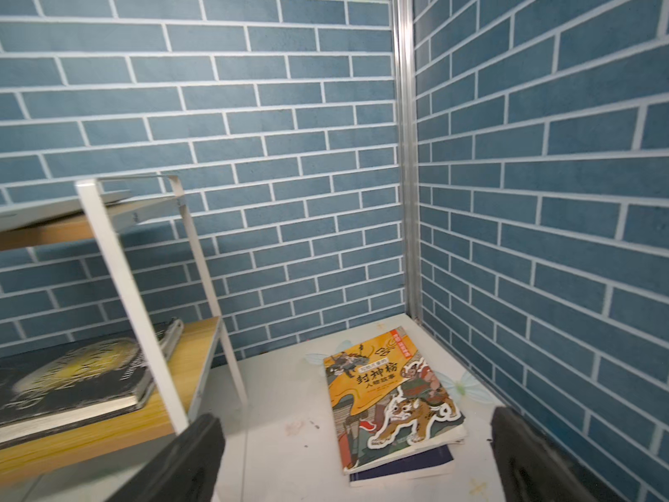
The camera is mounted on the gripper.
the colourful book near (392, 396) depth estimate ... 442 mm.
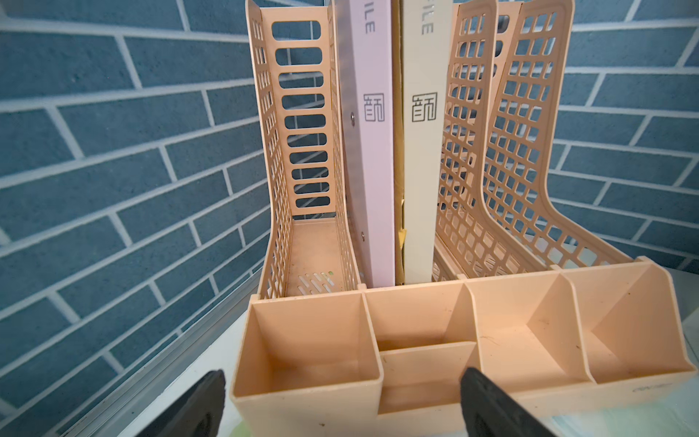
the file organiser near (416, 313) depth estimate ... 191 mm.
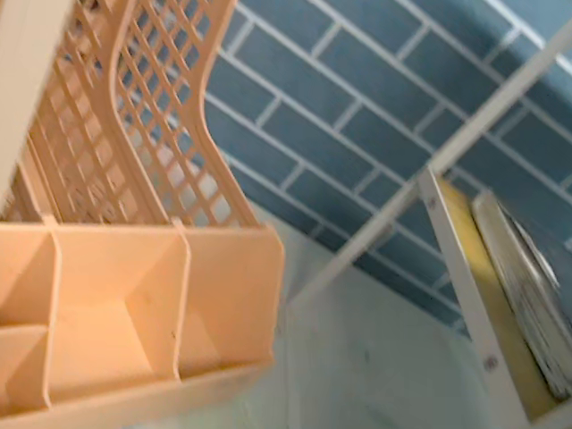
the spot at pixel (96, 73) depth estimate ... 387 mm.
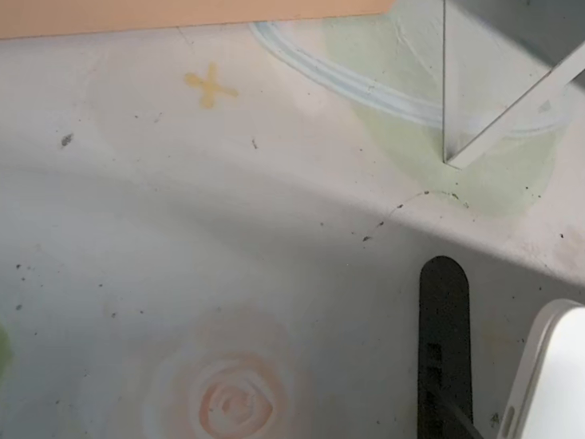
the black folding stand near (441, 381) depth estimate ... 247 mm.
